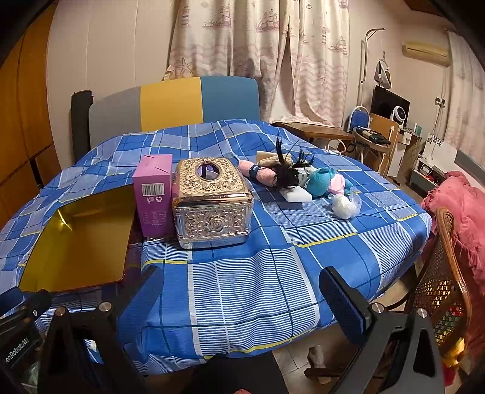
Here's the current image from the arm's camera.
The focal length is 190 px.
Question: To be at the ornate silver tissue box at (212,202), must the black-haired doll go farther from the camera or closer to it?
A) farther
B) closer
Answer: B) closer

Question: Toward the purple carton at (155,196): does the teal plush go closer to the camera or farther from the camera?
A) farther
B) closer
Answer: B) closer

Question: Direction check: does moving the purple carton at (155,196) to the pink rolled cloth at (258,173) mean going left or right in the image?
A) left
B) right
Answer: B) right

